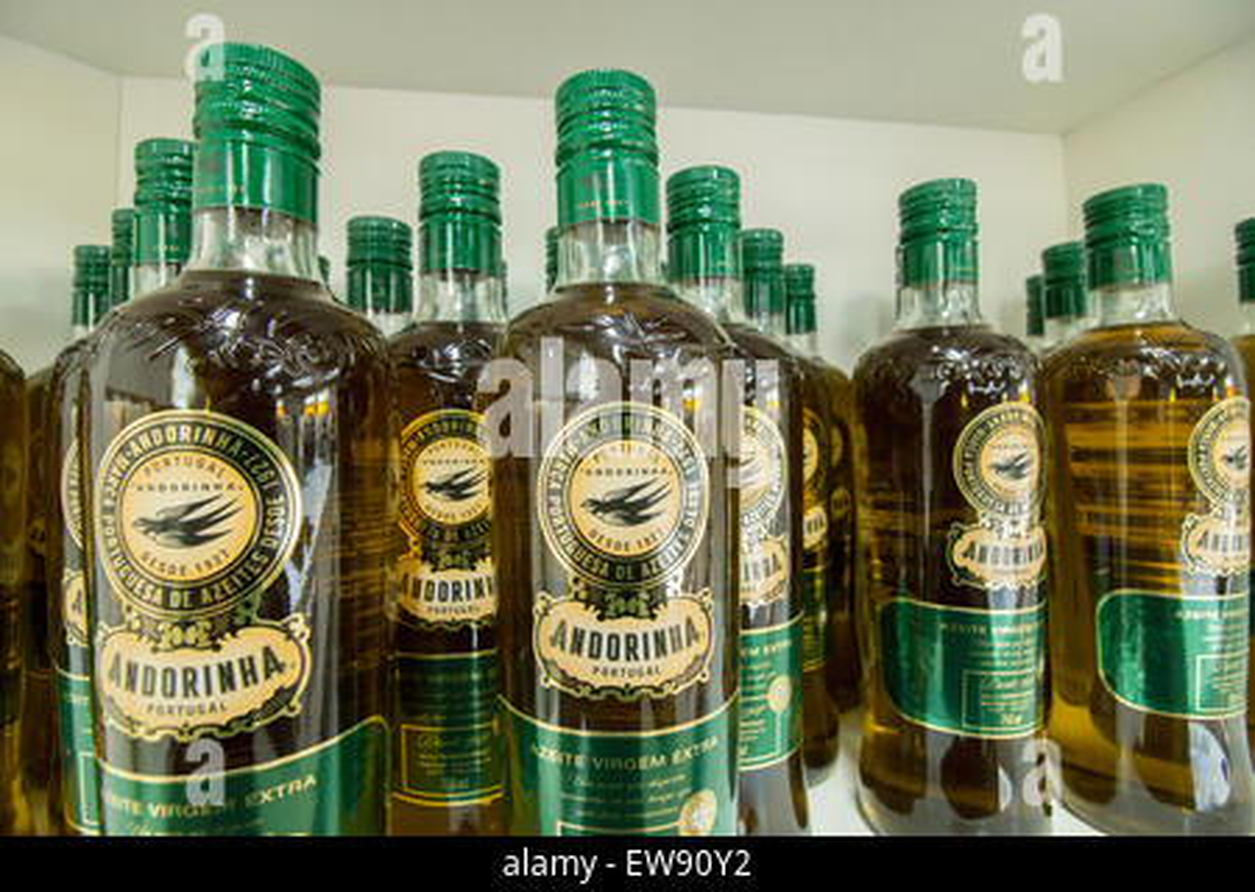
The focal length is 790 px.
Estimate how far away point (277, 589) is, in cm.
20.7
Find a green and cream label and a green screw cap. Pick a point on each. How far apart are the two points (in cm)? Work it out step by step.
Green and cream label: pixel (196, 578), depth ≈ 20.0 cm
Green screw cap: pixel (257, 132), depth ≈ 21.7 cm
Gap across the image ≈ 11.9 cm
Depth gap = 21.7 - 20.0 = 1.7 cm
Distance = sqrt(gap across the image^2 + depth gap^2) = sqrt(11.9^2 + 1.7^2) = 12.0 cm
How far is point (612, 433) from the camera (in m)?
0.222
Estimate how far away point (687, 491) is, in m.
0.226
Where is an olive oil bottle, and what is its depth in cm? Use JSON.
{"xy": [244, 500], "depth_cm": 20.2}
